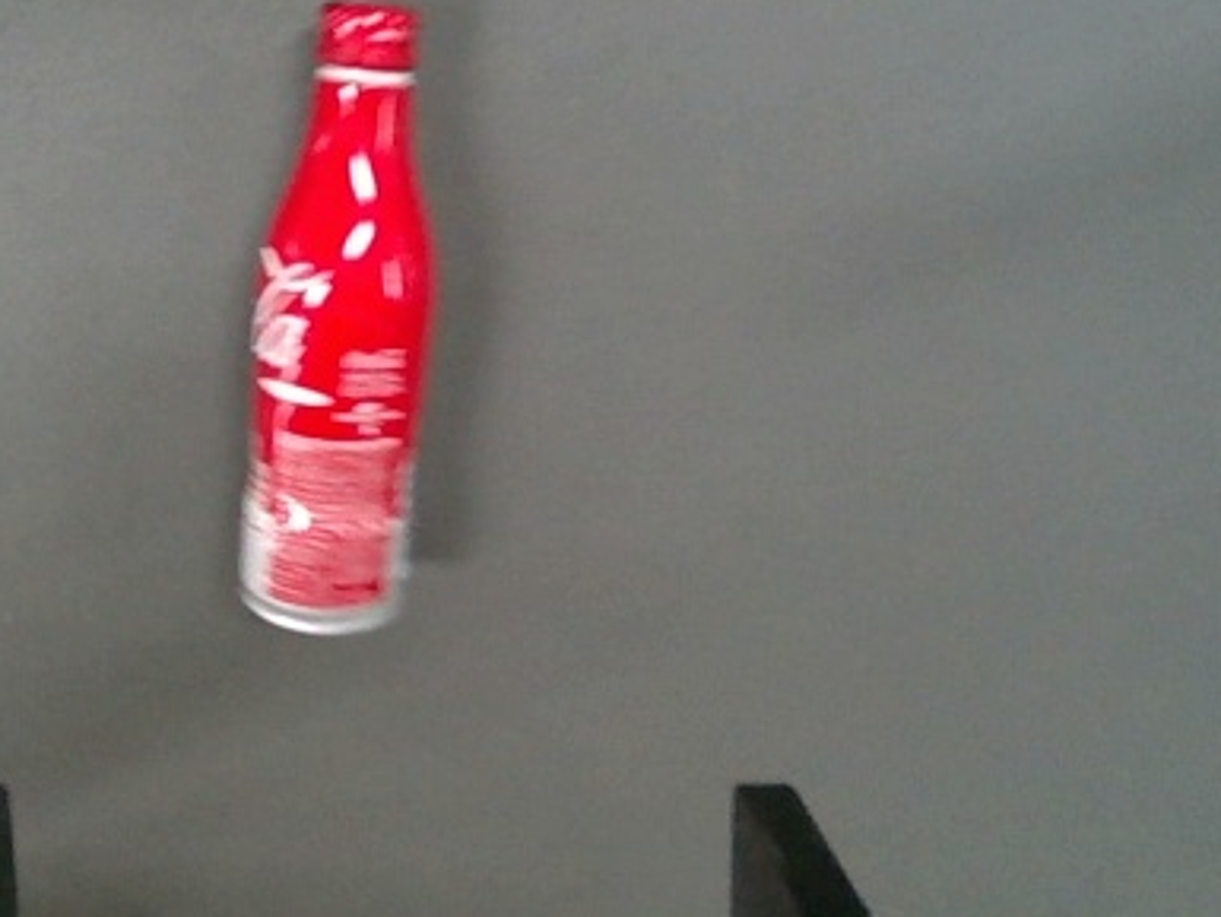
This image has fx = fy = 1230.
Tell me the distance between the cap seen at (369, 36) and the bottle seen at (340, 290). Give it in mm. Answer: Roughly 68 millimetres in a straight line.
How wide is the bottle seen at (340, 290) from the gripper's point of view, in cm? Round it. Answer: Best guess: 5 centimetres.
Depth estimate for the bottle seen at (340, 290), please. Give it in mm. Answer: It's about 333 millimetres away.
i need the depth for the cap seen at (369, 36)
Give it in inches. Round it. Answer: Around 13 inches.
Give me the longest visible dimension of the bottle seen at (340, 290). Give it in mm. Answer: Looks like 181 millimetres.
